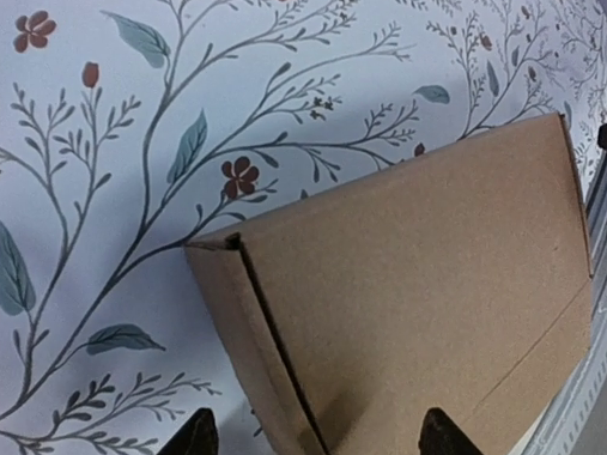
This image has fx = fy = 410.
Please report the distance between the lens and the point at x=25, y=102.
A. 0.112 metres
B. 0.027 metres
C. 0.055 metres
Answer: A. 0.112 metres
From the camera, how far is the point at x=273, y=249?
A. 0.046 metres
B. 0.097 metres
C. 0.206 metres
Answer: B. 0.097 metres
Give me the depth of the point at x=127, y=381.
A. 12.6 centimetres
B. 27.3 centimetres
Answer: A. 12.6 centimetres
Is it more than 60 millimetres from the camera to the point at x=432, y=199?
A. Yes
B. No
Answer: A. Yes
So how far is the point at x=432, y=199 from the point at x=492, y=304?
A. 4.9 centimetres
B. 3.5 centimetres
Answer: A. 4.9 centimetres
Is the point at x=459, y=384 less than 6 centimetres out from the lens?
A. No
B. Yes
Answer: A. No
